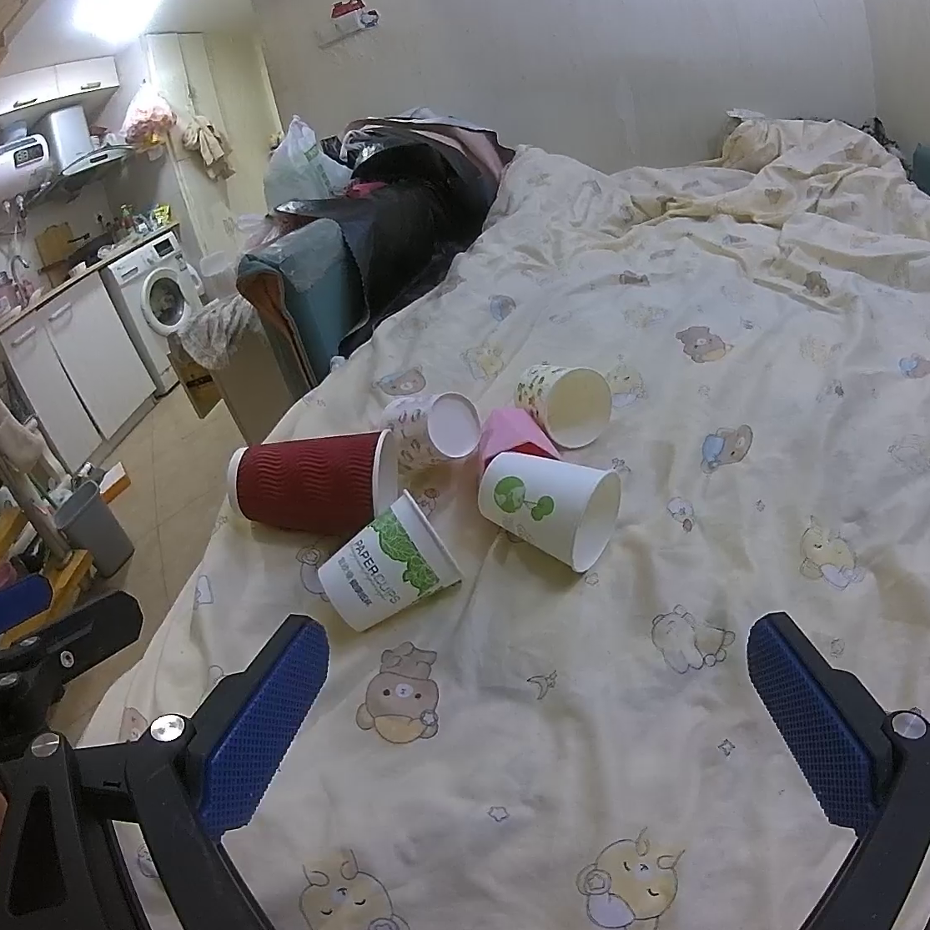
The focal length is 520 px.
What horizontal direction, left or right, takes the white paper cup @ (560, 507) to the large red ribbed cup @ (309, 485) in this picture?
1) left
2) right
1) left
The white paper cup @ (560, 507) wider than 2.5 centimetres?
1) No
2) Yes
2) Yes
